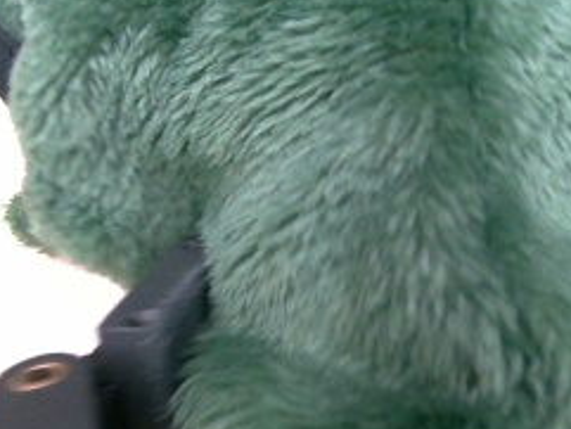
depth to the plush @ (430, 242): 6.5 centimeters
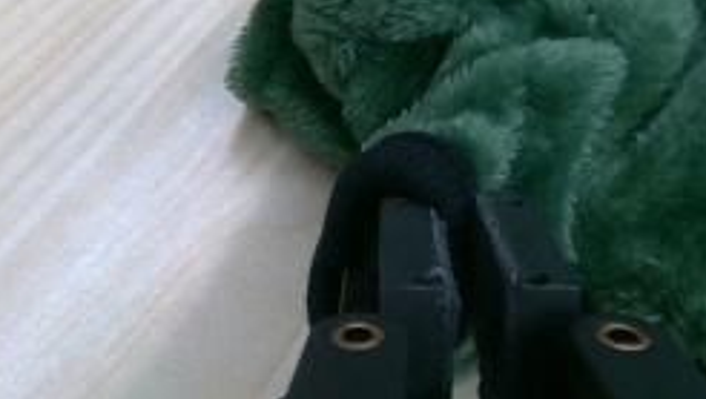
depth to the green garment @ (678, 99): 11.9 centimeters
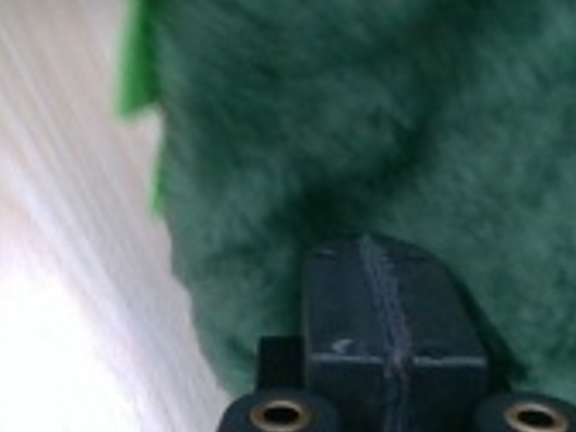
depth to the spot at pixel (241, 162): 9.7 centimeters
